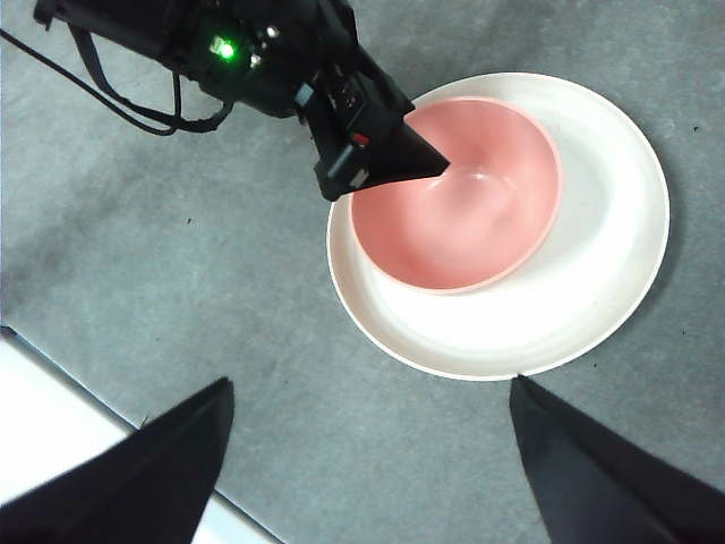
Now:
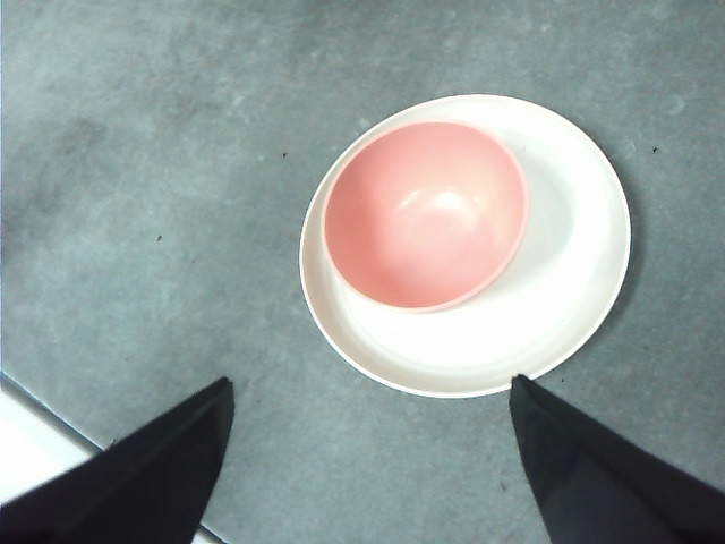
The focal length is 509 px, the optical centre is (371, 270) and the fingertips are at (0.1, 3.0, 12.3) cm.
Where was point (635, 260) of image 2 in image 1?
[674, 242]
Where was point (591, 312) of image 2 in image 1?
[628, 294]
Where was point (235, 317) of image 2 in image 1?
[262, 299]
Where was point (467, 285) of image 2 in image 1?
[495, 267]
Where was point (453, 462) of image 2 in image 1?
[481, 445]
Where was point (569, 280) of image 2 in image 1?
[603, 263]
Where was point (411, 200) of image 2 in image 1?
[441, 180]
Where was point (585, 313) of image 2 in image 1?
[620, 295]
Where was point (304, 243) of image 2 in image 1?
[331, 224]
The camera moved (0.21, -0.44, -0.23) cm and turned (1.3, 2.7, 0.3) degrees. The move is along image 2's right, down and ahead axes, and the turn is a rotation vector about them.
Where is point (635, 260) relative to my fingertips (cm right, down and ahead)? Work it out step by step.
Match in image 1: (674, 242)
Lens distortion: small
With the camera's turn undone = (674, 242) rotated by (-1.3, -2.7, -0.3) degrees = (642, 253)
Disparity in x = 642 − 635 = 7 px, too small to triangulate
Estimated depth ≈ 30.3 cm
Right of the camera = (x − centre x) × depth / focal length = (635 − 371) × 30.3 / 509 = 15.7 cm
Down from the camera = (y − centre y) × depth / focal length = (260 − 270) × 30.3 / 509 = -0.6 cm
From the fingertips = (right, down, depth) − fingertips = (15.7, -0.6, 30.3) − (0.1, 3.0, 12.3) = (15.6, -3.6, 18.0) cm
Between the fingers? no
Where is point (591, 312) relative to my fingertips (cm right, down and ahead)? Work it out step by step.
Match in image 1: (628, 294)
Lens distortion: small
With the camera's turn undone = (628, 294) rotated by (-1.3, -2.7, -0.3) degrees = (599, 304)
Disparity in x = 599 − 591 = 8 px, too small to triangulate
Estimated depth ≈ 28.2 cm
Right of the camera = (x − centre x) × depth / focal length = (591 − 371) × 28.2 / 509 = 12.2 cm
Down from the camera = (y − centre y) × depth / focal length = (312 − 270) × 28.2 / 509 = 2.3 cm
From the fingertips = (right, down, depth) − fingertips = (12.2, 2.3, 28.2) − (0.1, 3.0, 12.3) = (12.1, -0.7, 15.9) cm
Between the fingers? no
